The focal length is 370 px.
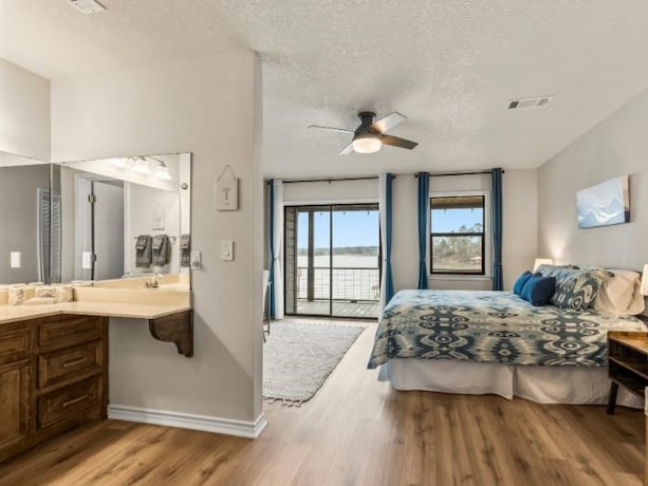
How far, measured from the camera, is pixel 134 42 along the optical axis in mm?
2395

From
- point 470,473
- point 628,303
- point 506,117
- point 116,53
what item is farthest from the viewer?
point 506,117

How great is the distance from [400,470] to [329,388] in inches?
51.9

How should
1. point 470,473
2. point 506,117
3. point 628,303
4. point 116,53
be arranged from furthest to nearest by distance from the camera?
point 506,117, point 628,303, point 116,53, point 470,473

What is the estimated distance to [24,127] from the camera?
9.02 feet

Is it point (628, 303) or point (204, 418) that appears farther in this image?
point (628, 303)

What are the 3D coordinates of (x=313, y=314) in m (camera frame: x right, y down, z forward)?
(-0.20, 1.31, 6.88)

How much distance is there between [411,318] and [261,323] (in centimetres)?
140

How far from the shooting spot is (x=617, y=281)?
3114 millimetres

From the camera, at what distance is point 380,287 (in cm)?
636

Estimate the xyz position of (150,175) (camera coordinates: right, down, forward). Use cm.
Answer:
(-128, -49, 275)

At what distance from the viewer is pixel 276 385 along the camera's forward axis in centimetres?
339

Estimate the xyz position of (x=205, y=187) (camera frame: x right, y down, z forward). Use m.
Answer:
(-0.83, -0.39, 2.61)

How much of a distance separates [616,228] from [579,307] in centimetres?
90

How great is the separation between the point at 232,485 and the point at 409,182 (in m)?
5.24

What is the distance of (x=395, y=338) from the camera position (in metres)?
3.28

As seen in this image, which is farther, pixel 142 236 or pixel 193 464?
pixel 142 236

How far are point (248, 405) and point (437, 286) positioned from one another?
4357 mm

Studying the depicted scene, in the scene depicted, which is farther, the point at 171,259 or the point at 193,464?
the point at 171,259

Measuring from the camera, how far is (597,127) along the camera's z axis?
12.5 ft

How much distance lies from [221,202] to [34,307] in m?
1.45

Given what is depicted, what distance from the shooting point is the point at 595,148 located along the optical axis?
386 cm

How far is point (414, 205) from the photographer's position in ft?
20.5
